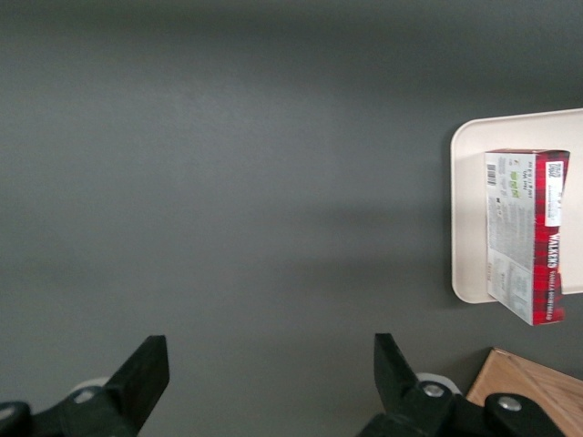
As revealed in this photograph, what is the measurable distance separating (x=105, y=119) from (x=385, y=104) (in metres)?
0.381

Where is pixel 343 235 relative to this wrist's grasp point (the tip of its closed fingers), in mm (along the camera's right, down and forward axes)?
(84, -35, 348)

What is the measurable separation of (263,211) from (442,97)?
0.288 m

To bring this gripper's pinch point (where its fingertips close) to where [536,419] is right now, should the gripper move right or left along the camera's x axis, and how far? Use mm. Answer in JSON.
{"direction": "right", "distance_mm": 73}

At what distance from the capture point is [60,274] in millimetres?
523

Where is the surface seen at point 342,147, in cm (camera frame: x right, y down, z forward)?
(6.6, -10.4, 48.7)

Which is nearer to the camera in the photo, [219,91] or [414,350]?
[219,91]

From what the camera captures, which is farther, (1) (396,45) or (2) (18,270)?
(2) (18,270)

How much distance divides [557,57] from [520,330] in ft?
1.292

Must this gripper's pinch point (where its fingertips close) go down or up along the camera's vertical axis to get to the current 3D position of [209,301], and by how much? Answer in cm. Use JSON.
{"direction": "down", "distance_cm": 6.6}

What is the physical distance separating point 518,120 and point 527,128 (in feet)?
0.058

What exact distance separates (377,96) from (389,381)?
1.393ft

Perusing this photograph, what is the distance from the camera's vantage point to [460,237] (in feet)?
1.680

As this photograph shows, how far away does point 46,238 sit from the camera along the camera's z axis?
511 mm

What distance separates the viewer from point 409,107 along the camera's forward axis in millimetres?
476

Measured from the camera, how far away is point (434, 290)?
530mm

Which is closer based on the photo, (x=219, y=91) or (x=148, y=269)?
(x=219, y=91)

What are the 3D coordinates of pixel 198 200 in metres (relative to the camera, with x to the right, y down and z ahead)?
(-0.136, -0.032, 0.501)

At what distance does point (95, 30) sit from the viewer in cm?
45.5

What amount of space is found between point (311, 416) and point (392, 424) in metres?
0.561

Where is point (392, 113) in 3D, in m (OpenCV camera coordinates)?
(0.133, -0.149, 0.477)

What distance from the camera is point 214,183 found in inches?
19.52

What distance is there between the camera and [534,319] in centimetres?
43.2

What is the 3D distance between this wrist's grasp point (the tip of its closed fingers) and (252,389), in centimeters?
45.7

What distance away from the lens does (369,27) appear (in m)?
0.456
